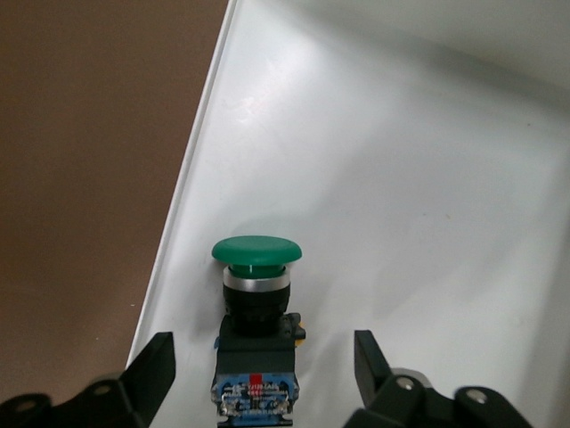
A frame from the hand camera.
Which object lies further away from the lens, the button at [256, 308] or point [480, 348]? Point [480, 348].
